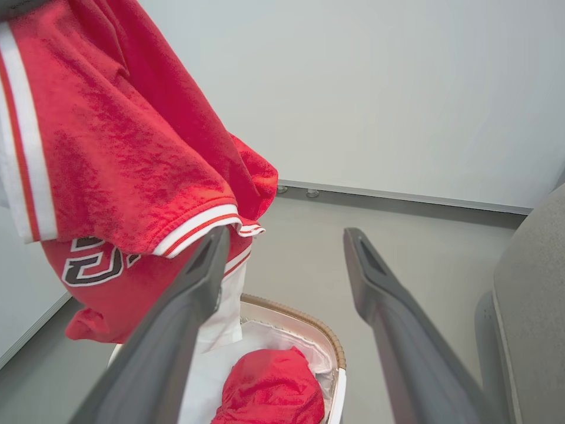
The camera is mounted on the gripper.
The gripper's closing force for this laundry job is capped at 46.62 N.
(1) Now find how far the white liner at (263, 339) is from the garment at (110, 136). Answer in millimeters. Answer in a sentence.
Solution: Measured point to point, the garment at (110, 136) and the white liner at (263, 339) are 407 mm apart.
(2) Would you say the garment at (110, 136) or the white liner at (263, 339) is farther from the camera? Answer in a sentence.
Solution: Measured from the camera, the farther of the garment at (110, 136) and the white liner at (263, 339) is the white liner.
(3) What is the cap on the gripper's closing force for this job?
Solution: The closing force is capped at 46.62 N.
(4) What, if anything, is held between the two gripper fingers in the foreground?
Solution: Nothing is held between the two open fingers.
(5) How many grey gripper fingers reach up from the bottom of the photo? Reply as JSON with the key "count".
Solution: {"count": 2}
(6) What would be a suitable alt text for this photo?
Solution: A red garment with white-striped trim hangs beside a white-lined basket containing red cloth, seen past two open gripper fingers.
